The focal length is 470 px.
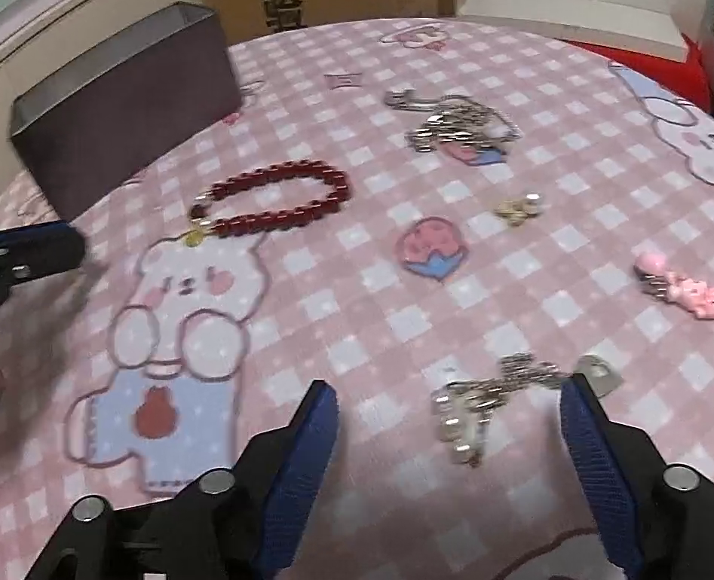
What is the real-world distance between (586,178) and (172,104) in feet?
0.756

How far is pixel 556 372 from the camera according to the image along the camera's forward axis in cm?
13.6

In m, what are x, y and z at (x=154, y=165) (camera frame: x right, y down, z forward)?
(-0.125, -0.073, 0.256)

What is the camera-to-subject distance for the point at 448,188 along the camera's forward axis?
195mm

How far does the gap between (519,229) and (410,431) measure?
9.1cm

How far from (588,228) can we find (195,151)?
0.214 metres

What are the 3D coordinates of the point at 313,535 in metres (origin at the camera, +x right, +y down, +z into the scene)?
(-0.015, 0.070, 0.121)

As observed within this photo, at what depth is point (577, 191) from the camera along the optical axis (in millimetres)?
181

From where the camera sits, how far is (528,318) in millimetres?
150

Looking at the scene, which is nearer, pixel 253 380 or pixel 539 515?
pixel 539 515

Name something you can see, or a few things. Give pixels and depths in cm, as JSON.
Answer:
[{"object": "pink charm", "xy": [679, 288], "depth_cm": 13.7}]

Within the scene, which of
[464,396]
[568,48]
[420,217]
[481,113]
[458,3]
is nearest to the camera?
[464,396]

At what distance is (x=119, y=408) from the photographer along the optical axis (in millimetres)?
159

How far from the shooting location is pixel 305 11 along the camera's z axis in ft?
2.669

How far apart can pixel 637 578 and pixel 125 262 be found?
0.747 feet

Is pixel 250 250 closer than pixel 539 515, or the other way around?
pixel 539 515

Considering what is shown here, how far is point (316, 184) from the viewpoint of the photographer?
0.213 m

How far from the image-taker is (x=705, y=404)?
0.115m
